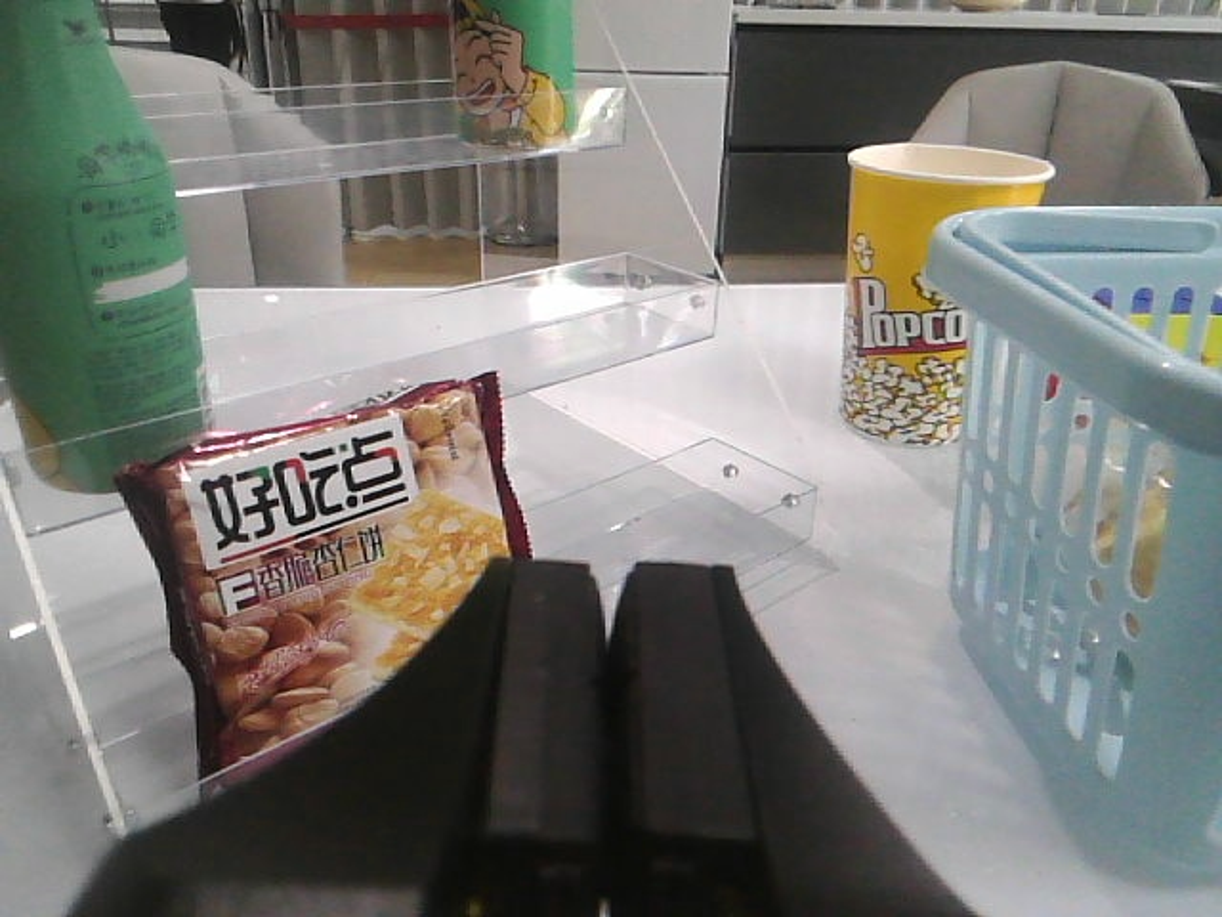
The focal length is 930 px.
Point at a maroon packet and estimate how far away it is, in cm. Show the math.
Pixel: (316, 545)
Edges: (169, 617), (521, 517)
Size in pixels = √((521 − 169)² + (617 − 517)²) = 366 px
Real size ≈ 13.9 cm
Distance from the camera = focal length × real size / size in pixels = 930 × 13.9 / 366 = 35.3 cm
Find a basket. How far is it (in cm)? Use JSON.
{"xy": [1089, 514], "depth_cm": 31.0}
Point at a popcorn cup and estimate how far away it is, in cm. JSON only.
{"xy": [905, 333], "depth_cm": 58.5}
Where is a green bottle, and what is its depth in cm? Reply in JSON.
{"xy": [100, 333], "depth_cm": 32.0}
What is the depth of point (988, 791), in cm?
35.4
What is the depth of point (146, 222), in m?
0.32
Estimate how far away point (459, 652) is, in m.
0.09
